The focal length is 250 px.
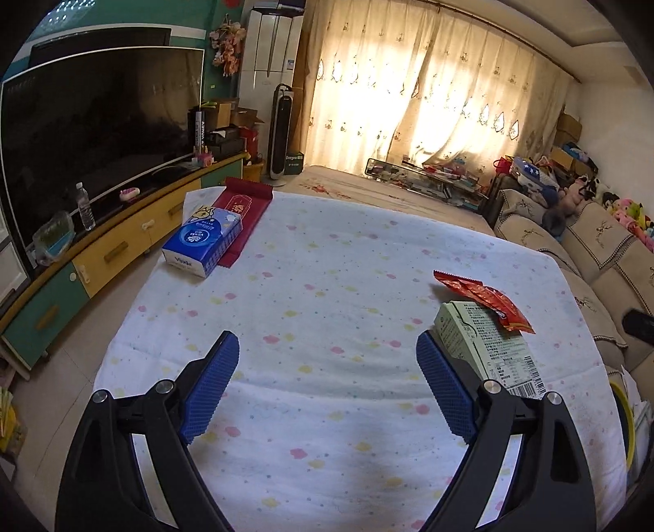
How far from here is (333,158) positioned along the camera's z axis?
259.0cm

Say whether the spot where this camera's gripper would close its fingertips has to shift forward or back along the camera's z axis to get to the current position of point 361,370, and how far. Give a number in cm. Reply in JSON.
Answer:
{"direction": "forward", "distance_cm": 4.0}

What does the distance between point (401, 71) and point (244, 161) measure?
5.962 ft

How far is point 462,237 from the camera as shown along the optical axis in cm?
31.9

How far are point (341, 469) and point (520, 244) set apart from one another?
1850mm

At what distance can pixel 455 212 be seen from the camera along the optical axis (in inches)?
79.43

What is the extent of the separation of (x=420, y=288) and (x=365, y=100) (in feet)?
8.609

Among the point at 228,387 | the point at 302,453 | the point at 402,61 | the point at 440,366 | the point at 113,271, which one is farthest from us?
the point at 402,61

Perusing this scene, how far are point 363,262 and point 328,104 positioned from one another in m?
2.649

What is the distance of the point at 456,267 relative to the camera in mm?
291

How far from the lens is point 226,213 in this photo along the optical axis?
24.7cm

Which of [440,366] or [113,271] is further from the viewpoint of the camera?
[113,271]

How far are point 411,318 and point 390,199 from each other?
1900 millimetres

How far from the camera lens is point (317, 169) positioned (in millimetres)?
2309

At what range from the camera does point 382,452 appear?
12.3 cm

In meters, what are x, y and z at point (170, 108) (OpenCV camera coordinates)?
(-1.041, -1.091, 1.201)

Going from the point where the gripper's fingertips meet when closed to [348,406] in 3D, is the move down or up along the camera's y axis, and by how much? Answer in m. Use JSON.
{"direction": "down", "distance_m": 0.055}

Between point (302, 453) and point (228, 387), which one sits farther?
point (228, 387)

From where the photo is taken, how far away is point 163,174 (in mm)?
1278

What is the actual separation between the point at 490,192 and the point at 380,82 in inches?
62.22

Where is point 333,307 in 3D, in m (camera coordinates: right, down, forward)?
(0.008, 0.033, 0.215)

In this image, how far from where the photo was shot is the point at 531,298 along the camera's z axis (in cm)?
26.8

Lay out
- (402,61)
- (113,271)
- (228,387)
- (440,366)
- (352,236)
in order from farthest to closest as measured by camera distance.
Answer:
(402,61), (113,271), (352,236), (228,387), (440,366)

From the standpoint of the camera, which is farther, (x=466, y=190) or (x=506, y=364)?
(x=466, y=190)

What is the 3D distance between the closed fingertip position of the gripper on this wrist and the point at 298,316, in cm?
7.4

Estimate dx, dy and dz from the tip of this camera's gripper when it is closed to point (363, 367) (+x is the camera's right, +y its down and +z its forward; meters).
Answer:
(0.029, 0.036, 0.042)

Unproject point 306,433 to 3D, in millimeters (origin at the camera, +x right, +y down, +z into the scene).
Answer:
(-11, 99, 130)
